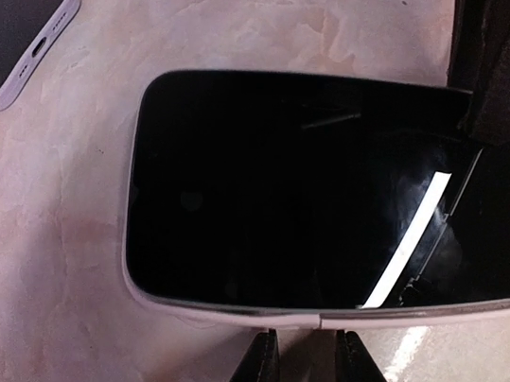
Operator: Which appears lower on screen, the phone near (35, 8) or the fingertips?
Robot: the fingertips
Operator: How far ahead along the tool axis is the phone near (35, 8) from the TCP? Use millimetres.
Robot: 84
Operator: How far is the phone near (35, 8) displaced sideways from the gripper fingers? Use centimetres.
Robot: left by 14.0
